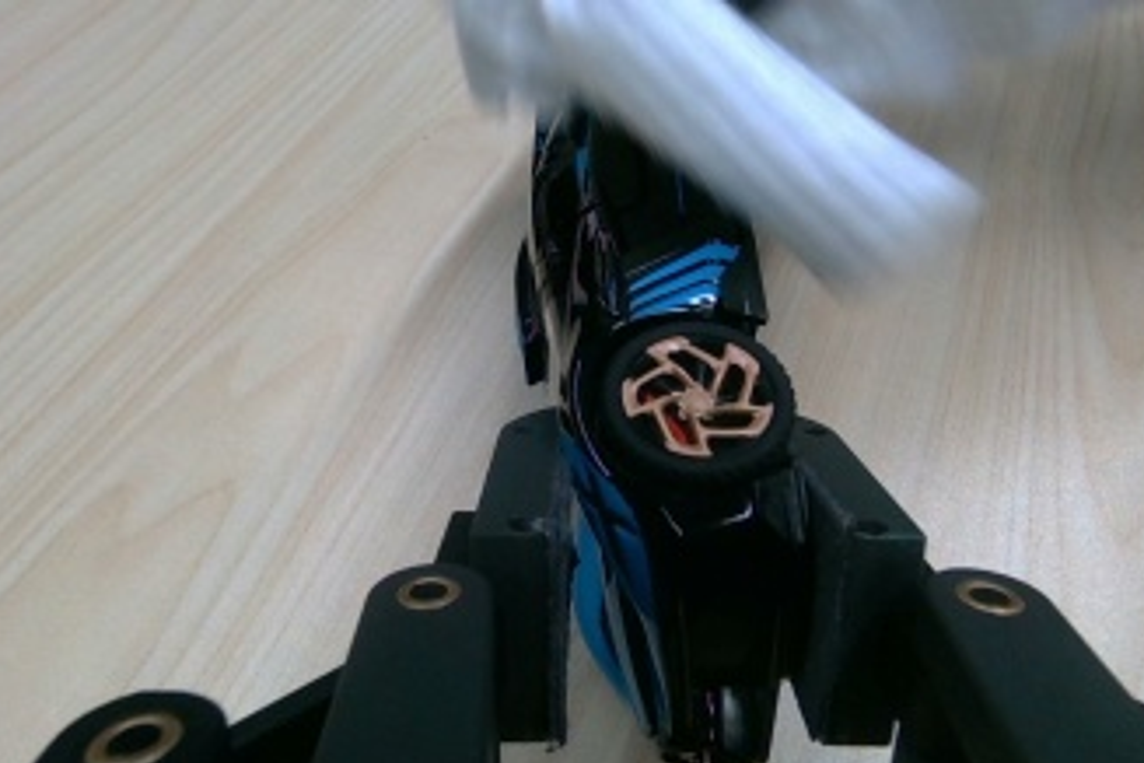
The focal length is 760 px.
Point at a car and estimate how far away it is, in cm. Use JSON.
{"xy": [638, 253], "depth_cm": 9.2}
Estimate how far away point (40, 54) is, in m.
0.255
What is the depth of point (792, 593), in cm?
8.0
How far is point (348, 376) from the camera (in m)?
0.171
